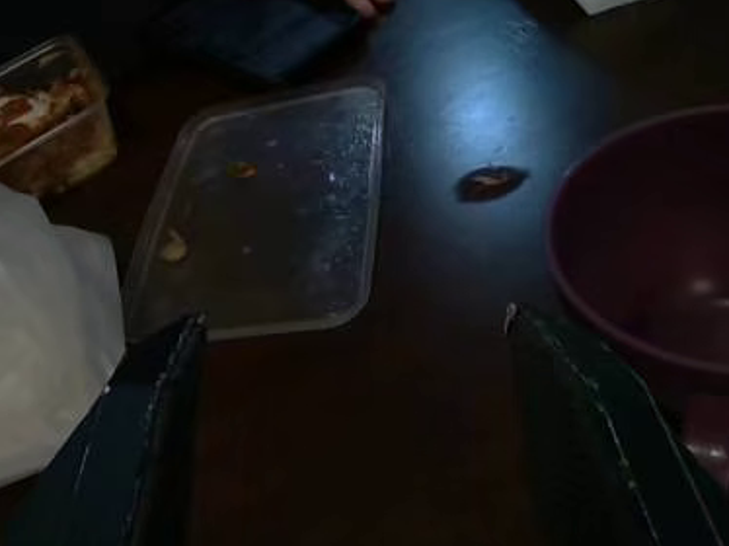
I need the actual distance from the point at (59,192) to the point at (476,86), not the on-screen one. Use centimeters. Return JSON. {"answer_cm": 23.1}
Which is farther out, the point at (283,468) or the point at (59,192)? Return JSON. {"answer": "point at (59,192)"}
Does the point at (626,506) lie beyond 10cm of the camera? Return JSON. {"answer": false}
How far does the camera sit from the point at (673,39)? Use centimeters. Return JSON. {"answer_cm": 37.9}
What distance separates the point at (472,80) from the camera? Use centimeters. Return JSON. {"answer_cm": 39.9}
